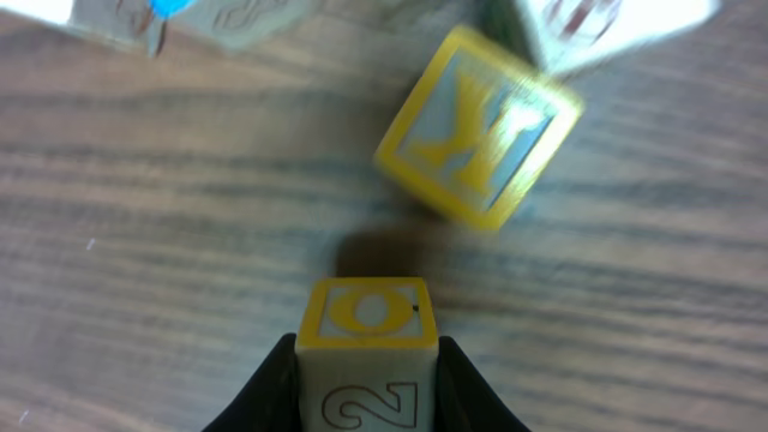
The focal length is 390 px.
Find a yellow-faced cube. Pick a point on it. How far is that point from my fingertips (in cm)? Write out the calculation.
Where the fingertips would meet: pixel (379, 357), depth ≈ 9.5 cm
Yellow-faced cube: pixel (366, 342), depth ≈ 7.9 cm
Forward = object depth - fingertip depth = 7.9 - 9.5 = -1.6 cm
Right of the fingertips ≈ -0.3 cm
Down from the fingertips ≈ -0.9 cm
Distance = √(forward² + right² + down²) = √((-1.6)² + (-0.3)² + (-0.9)²) = 1.9 cm
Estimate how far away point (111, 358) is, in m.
0.129
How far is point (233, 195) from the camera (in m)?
0.116
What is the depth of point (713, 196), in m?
0.100
